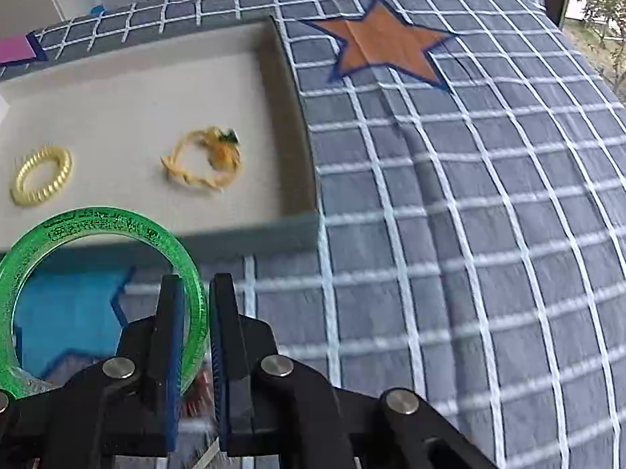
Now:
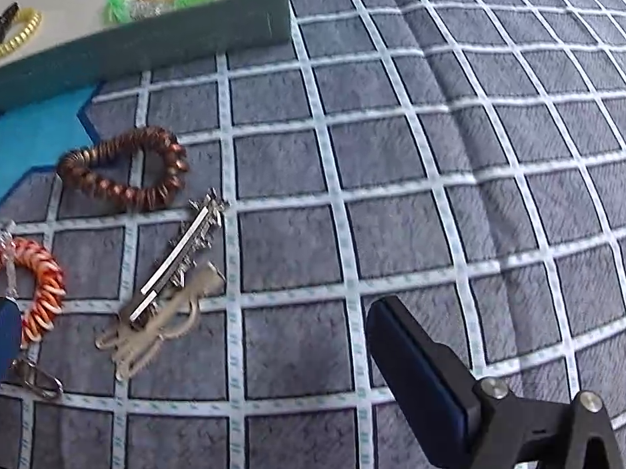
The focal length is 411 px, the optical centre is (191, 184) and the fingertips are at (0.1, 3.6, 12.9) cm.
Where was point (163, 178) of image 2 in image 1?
[192, 395]
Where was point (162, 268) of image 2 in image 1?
out of view
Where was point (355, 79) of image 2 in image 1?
[371, 301]
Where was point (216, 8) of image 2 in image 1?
[249, 229]
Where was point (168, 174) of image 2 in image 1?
[196, 392]
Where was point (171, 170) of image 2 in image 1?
[199, 388]
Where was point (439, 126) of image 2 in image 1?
[438, 357]
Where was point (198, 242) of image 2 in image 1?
[219, 458]
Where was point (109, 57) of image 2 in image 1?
[140, 252]
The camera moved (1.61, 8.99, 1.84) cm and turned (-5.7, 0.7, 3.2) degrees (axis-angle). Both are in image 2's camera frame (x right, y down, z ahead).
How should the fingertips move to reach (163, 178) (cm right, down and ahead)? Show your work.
Match in image 1: (192, 395)
Lens distortion: too large to triangulate
Depth by eye ≈ 17.4 cm
Right of the camera = (x − centre x) × depth / focal length = (163 − 191) × 17.4 / 411 = -1.2 cm
Down from the camera = (y − centre y) × depth / focal length = (178 − 184) × 17.4 / 411 = -0.3 cm
Offset = (right, down, depth) − fingertips = (-1.2, -0.3, 17.4) − (0.1, 3.6, 12.9) = (-1.3, -3.9, 4.5) cm
Between the fingers? no
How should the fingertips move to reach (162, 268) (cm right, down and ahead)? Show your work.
Match in image 1: out of view, so can't triangulate
Depth by eye ≈ 15.4 cm
Right of the camera = (x − centre x) × depth / focal length = (162 − 191) × 15.4 / 411 = -1.1 cm
Down from the camera = (y − centre y) × depth / focal length = (268 − 184) × 15.4 / 411 = 3.1 cm
Offset = (right, down, depth) − fingertips = (-1.1, 3.1, 15.4) − (0.1, 3.6, 12.9) = (-1.2, -0.5, 2.5) cm
Between the fingers? no
